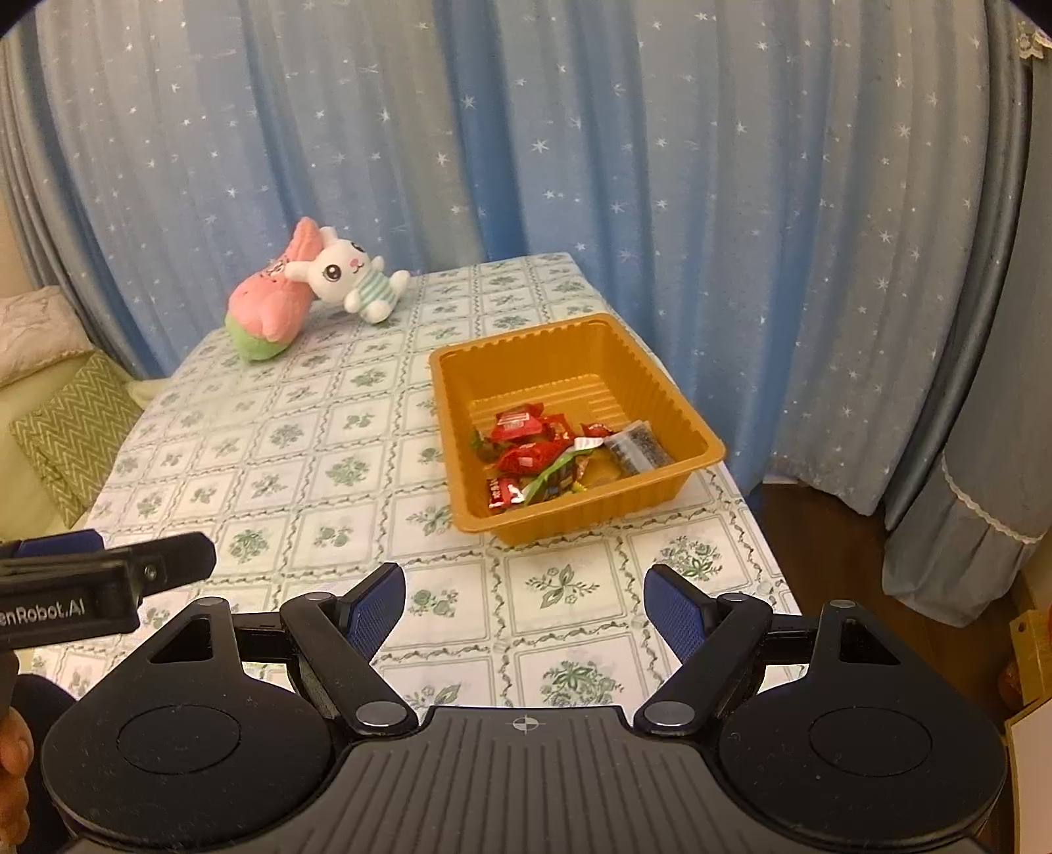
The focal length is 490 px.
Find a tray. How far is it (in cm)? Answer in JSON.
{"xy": [707, 454], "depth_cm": 36.6}
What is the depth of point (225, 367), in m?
0.750
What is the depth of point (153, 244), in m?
1.008
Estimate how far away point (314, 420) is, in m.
0.586
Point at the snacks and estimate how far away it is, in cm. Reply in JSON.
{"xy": [546, 457], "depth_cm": 44.4}
